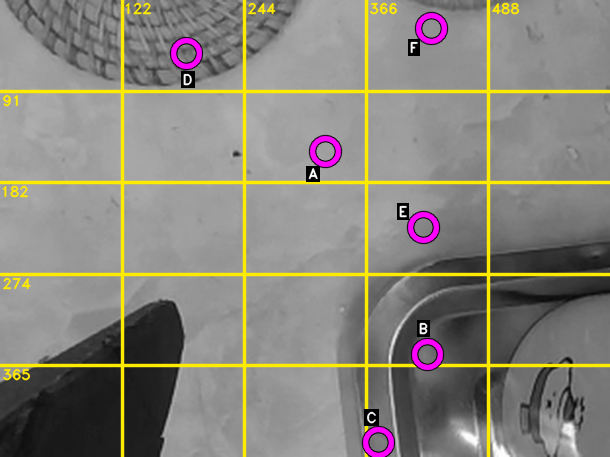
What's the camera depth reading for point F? 274 mm.
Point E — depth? 267 mm.
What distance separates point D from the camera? 264 mm.
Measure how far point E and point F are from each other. 73 mm.
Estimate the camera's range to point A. 268 mm.
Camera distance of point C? 251 mm.
